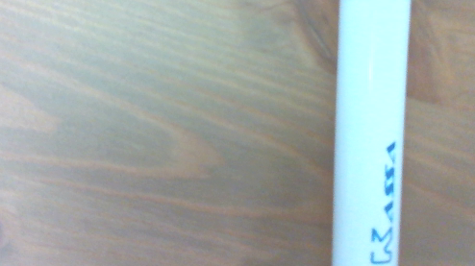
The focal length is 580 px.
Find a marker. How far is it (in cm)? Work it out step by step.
Pixel: (375, 1)
Edges: (336, 127), (403, 130)
Apparent size = √((403 - 336)² + (130 - 127)²) = 67 px
Actual size ≈ 1.4 cm
Distance = focal length · actual size / apparent size = 580 · 1.4 / 67 = 12.1 cm
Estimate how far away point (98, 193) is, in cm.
14.2
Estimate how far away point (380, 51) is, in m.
0.125
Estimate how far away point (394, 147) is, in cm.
12.8
